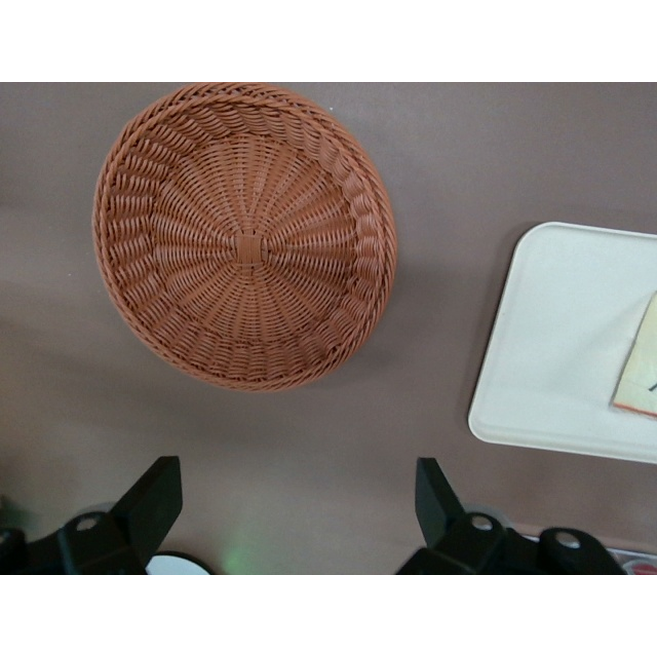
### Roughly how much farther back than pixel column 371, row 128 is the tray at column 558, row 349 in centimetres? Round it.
7

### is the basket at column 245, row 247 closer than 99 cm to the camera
yes

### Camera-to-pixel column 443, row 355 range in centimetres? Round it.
47

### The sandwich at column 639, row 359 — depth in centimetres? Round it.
45

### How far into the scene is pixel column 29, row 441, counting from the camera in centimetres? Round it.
55

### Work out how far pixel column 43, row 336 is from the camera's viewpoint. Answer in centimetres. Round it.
49

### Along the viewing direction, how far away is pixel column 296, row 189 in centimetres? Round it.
40

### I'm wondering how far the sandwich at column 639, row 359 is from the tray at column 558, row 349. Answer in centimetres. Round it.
9

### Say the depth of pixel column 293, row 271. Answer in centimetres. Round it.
42

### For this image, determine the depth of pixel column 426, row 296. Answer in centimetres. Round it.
44

